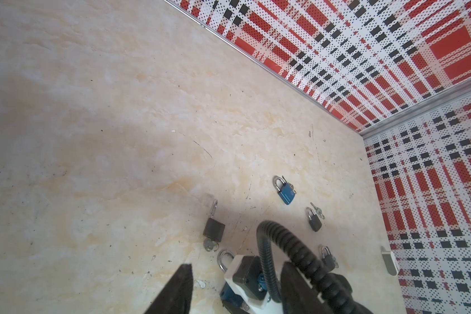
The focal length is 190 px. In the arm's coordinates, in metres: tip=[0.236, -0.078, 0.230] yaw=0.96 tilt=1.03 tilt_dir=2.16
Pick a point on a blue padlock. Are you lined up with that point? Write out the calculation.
Blue padlock: at (285, 192)
Going straight down, the gripper lands at: (152, 271)
Gap right in the picture: about 0.266 m
Gap up in the picture: about 0.150 m
Picture right, in the arm's axes = (cos(yaw), sin(yaw)) = (cos(0.96), sin(0.96)) = (0.574, 0.819)
Picture up, in the arm's axes = (-sin(yaw), cos(yaw)) = (-0.819, 0.574)
Move = gap right * picture right + gap up * picture up = 0.266 * (0.574, 0.819) + 0.150 * (-0.819, 0.574) = (0.030, 0.304) m
Goal = tip + move = (0.236, -0.078) + (0.030, 0.304) = (0.266, 0.226) m
Length of the move = sqrt(0.030^2 + 0.304^2) = 0.305 m
Lined up (within 0.02 m)? 0.305 >= 0.02, so no
